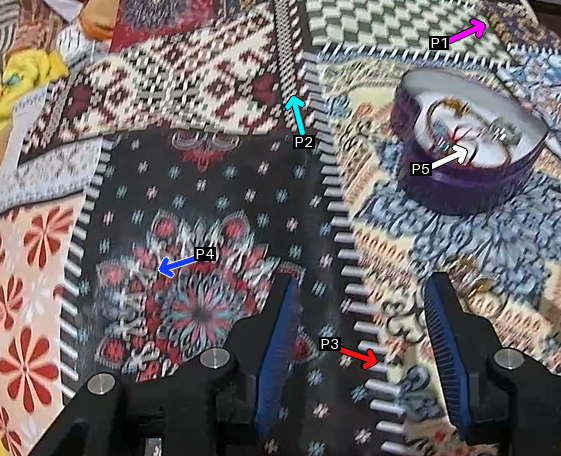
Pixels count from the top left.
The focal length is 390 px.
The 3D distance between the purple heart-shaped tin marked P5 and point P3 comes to 0.120 metres.
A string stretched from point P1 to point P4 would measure 0.387 metres.
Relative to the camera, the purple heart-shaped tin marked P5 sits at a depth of 0.192 metres.
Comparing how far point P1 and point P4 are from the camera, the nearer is point P4.
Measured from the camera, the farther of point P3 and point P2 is point P2.
